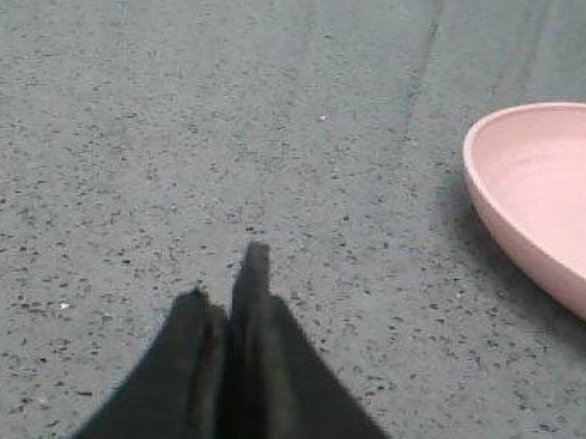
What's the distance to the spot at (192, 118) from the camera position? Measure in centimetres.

37.0

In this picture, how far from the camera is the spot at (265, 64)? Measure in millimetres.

452

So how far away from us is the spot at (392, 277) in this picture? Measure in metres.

0.286

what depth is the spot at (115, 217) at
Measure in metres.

0.286

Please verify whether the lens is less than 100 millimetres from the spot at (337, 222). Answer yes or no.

no

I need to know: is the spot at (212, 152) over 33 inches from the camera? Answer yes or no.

no

